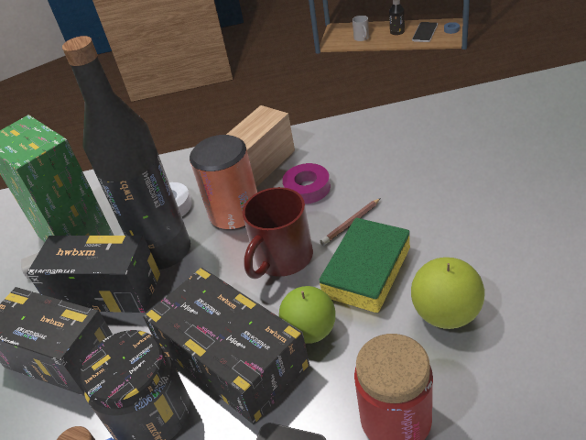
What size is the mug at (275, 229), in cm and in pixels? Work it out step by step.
Actual span ≈ 10.8 cm
Endpoints: (272, 188), (279, 276)
Span in the image = √((279 - 272)² + (276 - 188)²) = 88 px
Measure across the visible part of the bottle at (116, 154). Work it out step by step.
Actual span ≈ 7.3 cm
Endpoints: (91, 166), (151, 138)
Span in the image = √((151 - 91)² + (166 - 138)²) = 66 px
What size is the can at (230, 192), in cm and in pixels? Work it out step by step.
Actual span ≈ 12.6 cm
Endpoints: (212, 136), (242, 227)
Span in the image = √((242 - 212)² + (227 - 136)²) = 96 px
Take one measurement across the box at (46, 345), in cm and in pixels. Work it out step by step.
Actual span ≈ 9.5 cm
Endpoints: (35, 378), (62, 300)
Span in the image = √((62 - 35)² + (378 - 300)²) = 83 px
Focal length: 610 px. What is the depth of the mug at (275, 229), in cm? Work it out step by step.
Depth = focal length × actual span / span in the image = 610 × 10.8 / 88 = 74.9 cm
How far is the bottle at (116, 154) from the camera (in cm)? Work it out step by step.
Depth = focal length × actual span / span in the image = 610 × 7.3 / 66 = 67.5 cm
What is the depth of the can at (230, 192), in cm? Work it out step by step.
Depth = focal length × actual span / span in the image = 610 × 12.6 / 96 = 80.1 cm
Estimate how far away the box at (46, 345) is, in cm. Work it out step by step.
Depth = focal length × actual span / span in the image = 610 × 9.5 / 83 = 69.8 cm
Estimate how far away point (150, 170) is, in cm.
70.3
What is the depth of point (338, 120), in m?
0.98
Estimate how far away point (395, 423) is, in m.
0.53
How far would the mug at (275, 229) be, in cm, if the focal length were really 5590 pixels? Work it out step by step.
Depth = focal length × actual span / span in the image = 5590 × 10.8 / 88 = 686.0 cm
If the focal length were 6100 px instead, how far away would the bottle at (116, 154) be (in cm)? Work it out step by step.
Depth = focal length × actual span / span in the image = 6100 × 7.3 / 66 = 674.7 cm
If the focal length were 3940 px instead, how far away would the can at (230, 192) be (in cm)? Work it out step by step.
Depth = focal length × actual span / span in the image = 3940 × 12.6 / 96 = 517.1 cm
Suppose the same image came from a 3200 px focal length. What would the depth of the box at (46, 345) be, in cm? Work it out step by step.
Depth = focal length × actual span / span in the image = 3200 × 9.5 / 83 = 366.3 cm
